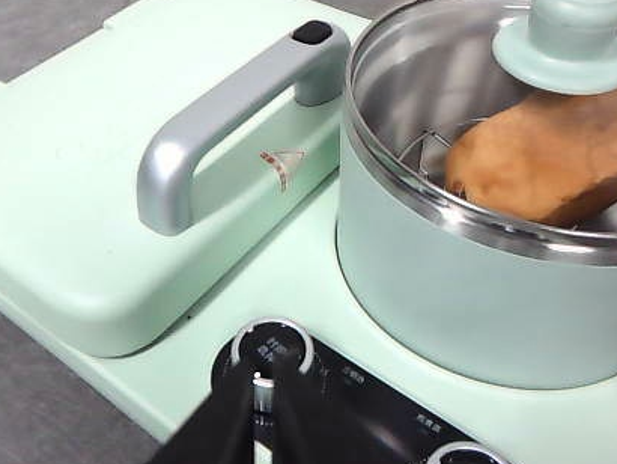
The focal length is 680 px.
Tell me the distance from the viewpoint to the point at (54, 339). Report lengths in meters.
0.293
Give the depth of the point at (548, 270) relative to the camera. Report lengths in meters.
0.229
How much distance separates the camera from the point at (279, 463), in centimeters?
11.1
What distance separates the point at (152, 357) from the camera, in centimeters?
28.6
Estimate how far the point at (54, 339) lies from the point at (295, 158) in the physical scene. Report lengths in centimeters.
13.9
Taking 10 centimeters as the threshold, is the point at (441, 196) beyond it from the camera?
Yep.
